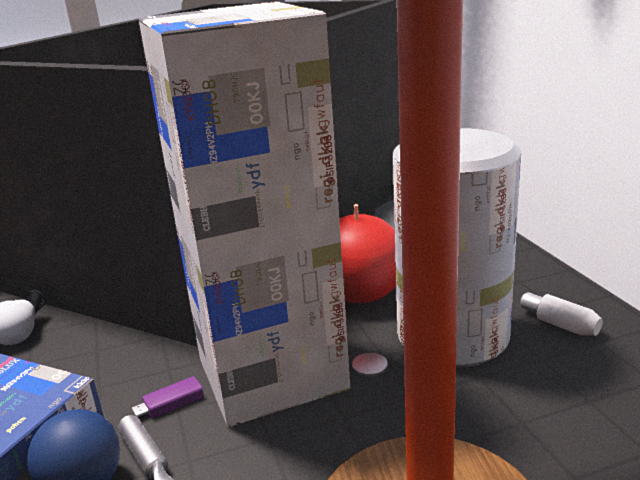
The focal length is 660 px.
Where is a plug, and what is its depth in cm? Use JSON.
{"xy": [563, 314], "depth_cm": 39.0}
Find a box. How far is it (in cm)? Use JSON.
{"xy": [254, 198], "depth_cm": 29.7}
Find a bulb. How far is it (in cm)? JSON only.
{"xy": [19, 317], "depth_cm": 41.6}
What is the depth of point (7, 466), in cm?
29.9
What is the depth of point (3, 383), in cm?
34.4
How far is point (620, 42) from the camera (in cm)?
77.5
